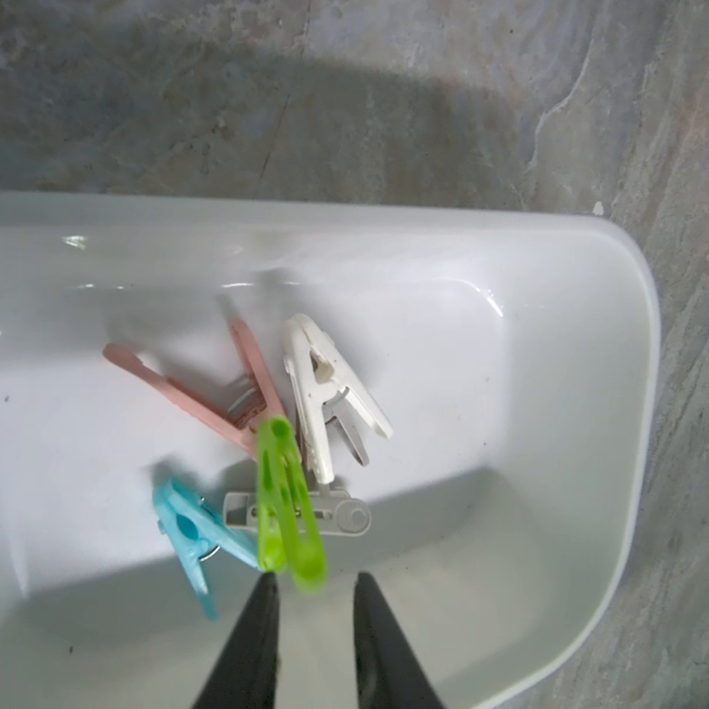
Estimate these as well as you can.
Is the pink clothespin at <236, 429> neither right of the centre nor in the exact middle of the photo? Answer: yes
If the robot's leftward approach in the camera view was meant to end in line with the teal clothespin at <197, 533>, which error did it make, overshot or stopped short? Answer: stopped short
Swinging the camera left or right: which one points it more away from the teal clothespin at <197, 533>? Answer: right
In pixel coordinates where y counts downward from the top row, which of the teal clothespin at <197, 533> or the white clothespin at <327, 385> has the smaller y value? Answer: the white clothespin
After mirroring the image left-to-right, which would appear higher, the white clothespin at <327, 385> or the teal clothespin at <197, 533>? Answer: the white clothespin
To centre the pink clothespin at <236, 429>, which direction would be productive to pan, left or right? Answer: left
